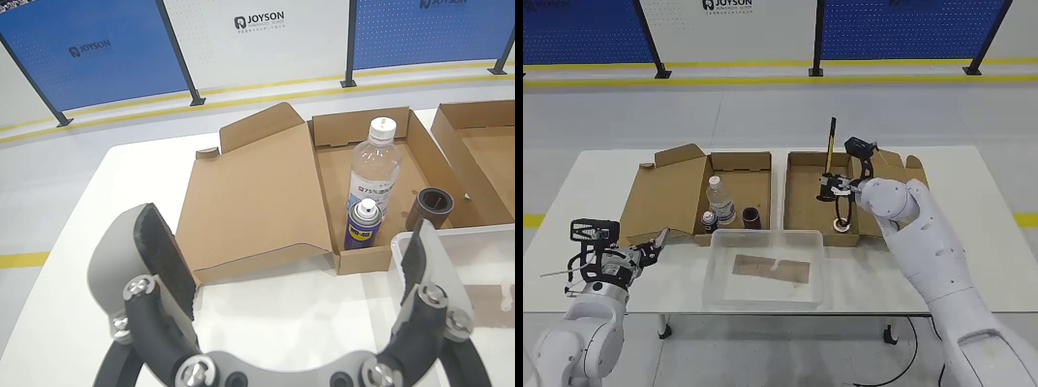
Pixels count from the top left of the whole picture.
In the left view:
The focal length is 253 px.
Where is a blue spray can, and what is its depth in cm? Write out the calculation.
Pixel: (361, 224)
Endpoints: (346, 223), (380, 227)
Size in pixels = √((380 − 346)² + (227 − 223)²) = 34 px
Actual size ≈ 4.3 cm
Depth = focal length × actual size ÷ size in pixels = 253 × 4.3 ÷ 34 = 32.0 cm
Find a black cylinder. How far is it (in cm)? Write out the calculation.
Pixel: (431, 208)
Endpoints: (413, 205), (445, 219)
Size in pixels = √((445 − 413)² + (219 − 205)²) = 35 px
Actual size ≈ 4.9 cm
Depth = focal length × actual size ÷ size in pixels = 253 × 4.9 ÷ 35 = 35.4 cm
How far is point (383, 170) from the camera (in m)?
0.322
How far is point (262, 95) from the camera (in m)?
2.372
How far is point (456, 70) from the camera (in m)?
2.359
